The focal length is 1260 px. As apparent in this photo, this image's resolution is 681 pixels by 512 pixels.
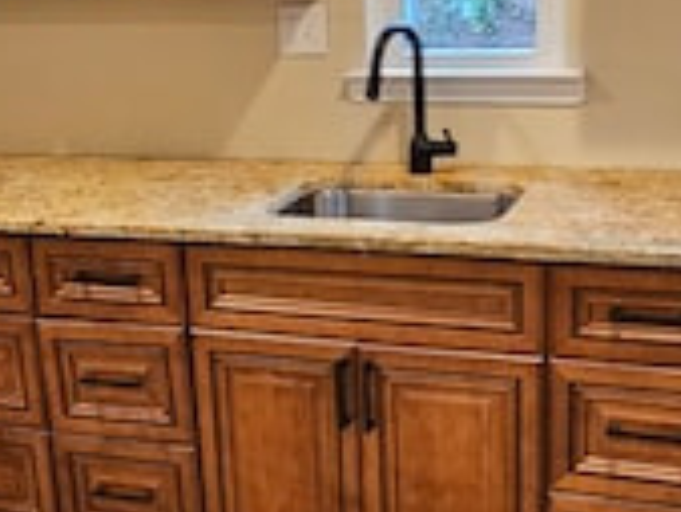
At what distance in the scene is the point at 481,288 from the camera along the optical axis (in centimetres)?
234

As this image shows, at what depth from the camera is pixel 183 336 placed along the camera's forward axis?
2.58 m

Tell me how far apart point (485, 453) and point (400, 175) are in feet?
2.37

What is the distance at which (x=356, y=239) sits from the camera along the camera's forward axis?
2.38m

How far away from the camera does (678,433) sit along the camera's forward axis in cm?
230

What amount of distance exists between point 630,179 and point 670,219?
1.14 ft

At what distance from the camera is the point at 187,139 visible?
10.2 ft

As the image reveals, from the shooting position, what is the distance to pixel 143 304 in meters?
2.60

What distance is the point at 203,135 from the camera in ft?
10.1

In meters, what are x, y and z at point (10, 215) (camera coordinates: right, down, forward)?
(-0.70, -0.09, 2.65)

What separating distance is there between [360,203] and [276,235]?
0.44 metres

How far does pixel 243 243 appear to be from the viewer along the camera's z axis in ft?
8.08

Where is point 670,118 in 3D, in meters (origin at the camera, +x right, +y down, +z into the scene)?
(0.70, -0.29, 2.72)

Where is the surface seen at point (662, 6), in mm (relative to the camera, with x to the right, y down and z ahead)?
(670, -523, 2654)

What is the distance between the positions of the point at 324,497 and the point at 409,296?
485 mm

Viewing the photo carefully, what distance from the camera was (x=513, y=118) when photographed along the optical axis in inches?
111

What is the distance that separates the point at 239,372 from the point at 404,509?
43cm

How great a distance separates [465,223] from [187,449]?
2.47ft
